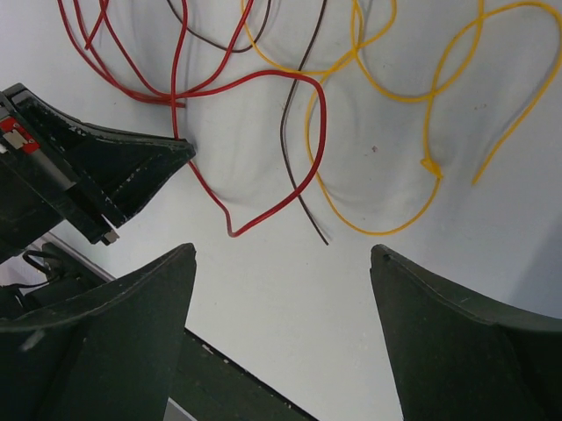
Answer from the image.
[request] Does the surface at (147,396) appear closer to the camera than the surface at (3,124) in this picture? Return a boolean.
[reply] True
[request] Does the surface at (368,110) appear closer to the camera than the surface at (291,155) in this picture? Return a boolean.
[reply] True
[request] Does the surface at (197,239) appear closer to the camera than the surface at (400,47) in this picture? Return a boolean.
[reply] False
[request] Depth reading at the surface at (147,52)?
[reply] 28.9 cm.
